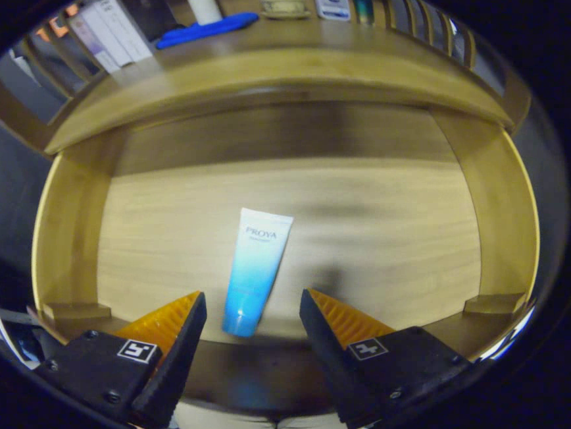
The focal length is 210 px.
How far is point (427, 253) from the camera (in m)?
0.167
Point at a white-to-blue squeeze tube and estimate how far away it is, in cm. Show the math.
Position in the image: (255, 274)
Edges: (231, 270), (275, 278)
Size in pixels = sqrt((275 - 231)**2 + (278 - 270)**2) = 45 px
True size ~ 4.4 cm
Depth = focal length * true size / size in pixels = 210 * 4.4 / 45 = 20.5 cm
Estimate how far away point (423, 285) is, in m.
0.157
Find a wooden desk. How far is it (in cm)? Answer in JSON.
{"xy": [301, 63], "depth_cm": 11.4}
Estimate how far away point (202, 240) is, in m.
0.219
